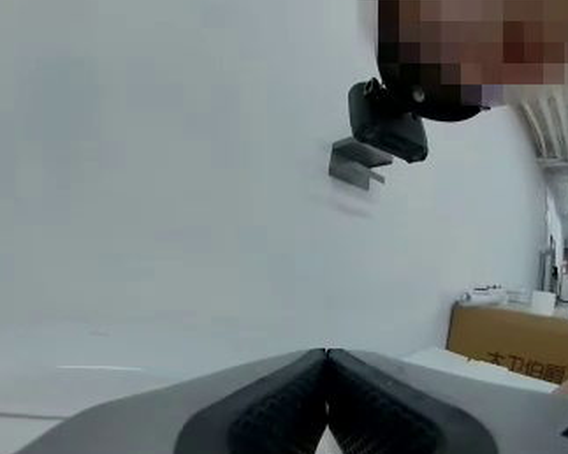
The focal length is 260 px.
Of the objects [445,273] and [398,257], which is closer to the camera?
[398,257]

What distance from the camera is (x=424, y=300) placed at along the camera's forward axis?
3.426 ft

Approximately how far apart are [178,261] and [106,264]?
0.469 feet

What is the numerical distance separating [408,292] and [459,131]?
3.457ft

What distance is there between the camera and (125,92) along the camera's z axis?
48.2 cm

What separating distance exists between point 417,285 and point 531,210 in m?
3.32

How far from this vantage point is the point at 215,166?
0.59m

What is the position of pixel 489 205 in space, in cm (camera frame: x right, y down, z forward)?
(148.9, -15.5, 157.0)

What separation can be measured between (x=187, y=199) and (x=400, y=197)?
761 millimetres

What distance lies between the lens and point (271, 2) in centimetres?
65.2

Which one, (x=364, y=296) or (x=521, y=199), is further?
(x=521, y=199)

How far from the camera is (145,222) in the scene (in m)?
0.51

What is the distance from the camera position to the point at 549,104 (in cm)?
200.9

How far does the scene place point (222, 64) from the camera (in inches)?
23.08

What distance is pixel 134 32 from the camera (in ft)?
1.56

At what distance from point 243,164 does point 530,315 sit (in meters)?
1.47

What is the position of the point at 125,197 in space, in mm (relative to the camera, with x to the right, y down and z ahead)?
(-315, -55, 492)

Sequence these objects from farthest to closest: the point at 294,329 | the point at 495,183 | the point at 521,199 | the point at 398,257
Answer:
the point at 521,199, the point at 495,183, the point at 398,257, the point at 294,329

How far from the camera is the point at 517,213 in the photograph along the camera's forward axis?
2.13 meters

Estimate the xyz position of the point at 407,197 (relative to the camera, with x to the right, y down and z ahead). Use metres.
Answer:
(0.488, -0.116, 0.972)

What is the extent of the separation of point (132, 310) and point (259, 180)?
1.319 feet

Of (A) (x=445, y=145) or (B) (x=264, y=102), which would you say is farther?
(A) (x=445, y=145)

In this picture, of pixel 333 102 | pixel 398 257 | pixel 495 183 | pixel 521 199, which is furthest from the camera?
pixel 521 199
